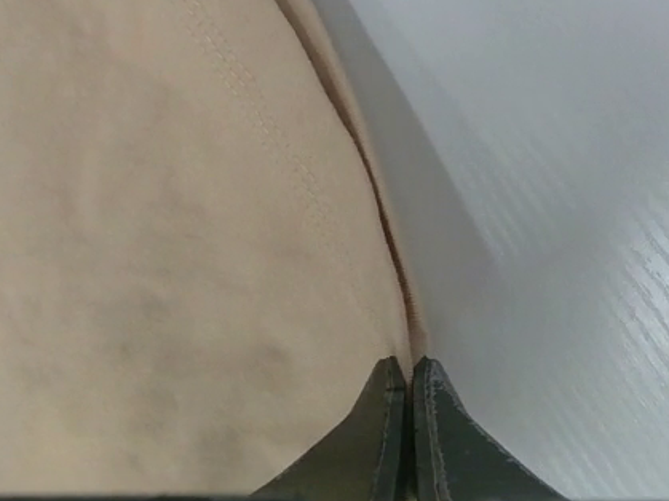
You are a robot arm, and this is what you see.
<question>If I'm looking through this camera, how far away is the spot at pixel column 307, row 55? (Unit: cm) Use a full sentence.</question>
<answer>From where the picture was taken, the spot at pixel column 307, row 55 is about 16.2 cm away.</answer>
<question>Is the spot at pixel column 329, row 173 in excess of 30 cm from the lens? (yes/no)</question>
<answer>no</answer>
<question>Is the spot at pixel column 446, row 469 more than 4 cm from where the picture was taken? (yes/no)</question>
<answer>yes</answer>
<question>Depth of the spot at pixel column 601, row 45 from the viewer? (Unit: cm) Use a full sentence.</question>
<answer>The camera sees the spot at pixel column 601, row 45 at a depth of 14.3 cm.</answer>
<question>What is the distance between the camera and the spot at pixel column 604, row 457? (Unit: cm) Use a full sentence.</question>
<answer>Along the camera's viewing axis, the spot at pixel column 604, row 457 is 15.0 cm out.</answer>
